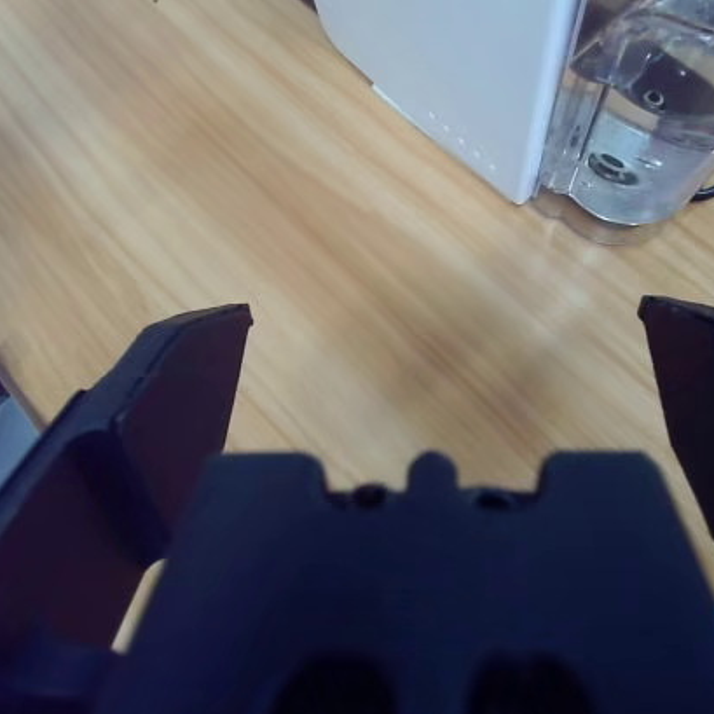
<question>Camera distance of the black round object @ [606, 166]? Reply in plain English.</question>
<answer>Somewhere near 234 millimeters.</answer>
